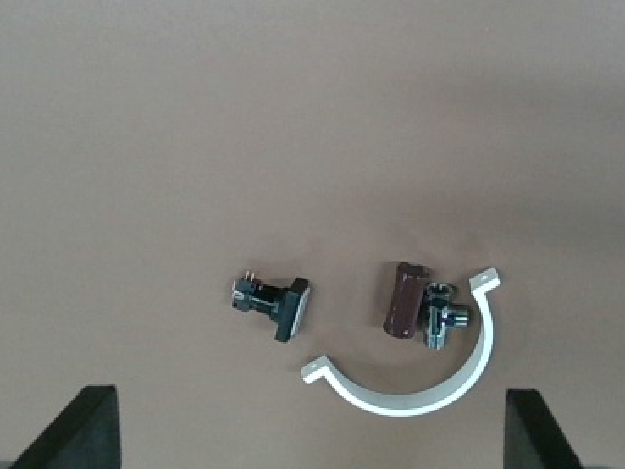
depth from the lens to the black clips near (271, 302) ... 58.5 cm.
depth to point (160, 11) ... 52.4 cm.
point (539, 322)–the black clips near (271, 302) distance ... 24.4 cm.
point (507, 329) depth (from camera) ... 60.2 cm.
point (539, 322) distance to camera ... 59.8 cm.
